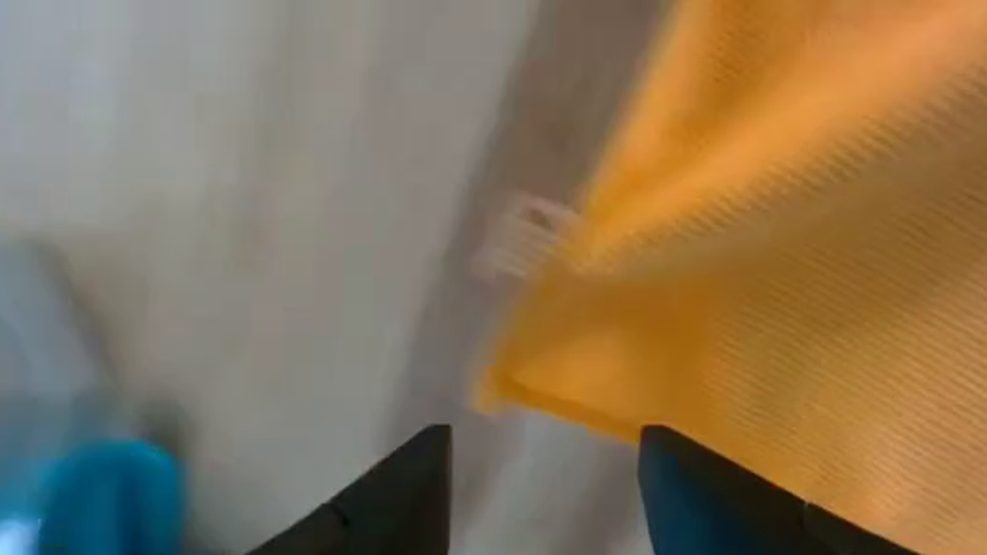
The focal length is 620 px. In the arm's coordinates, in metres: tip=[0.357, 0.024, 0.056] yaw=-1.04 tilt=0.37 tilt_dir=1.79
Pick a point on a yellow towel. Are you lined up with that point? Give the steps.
Yellow towel: pixel (814, 296)
Going straight down, the gripper lands at: (619, 365)
Gap right in the picture ≈ 0.045 m
Gap up in the picture ≈ 0.022 m
Picture right, in the arm's axes = (cos(yaw), sin(yaw)) = (cos(-1.04), sin(-1.04)) = (0.506, -0.862)
Picture up, in the arm's axes = (-sin(yaw), cos(yaw)) = (0.862, 0.506)
Move = gap right · picture right + gap up · picture up = 0.045 · (0.506, -0.862) + 0.022 · (0.862, 0.506) = (0.042, -0.028) m
Target = tip + move = (0.357, 0.024) + (0.042, -0.028) = (0.399, -0.004) m
Length of the move = √(0.042² + (-0.028)²) = 0.050 m
Lined up (within 0.02 m)? 0.050 ≥ 0.02, so no
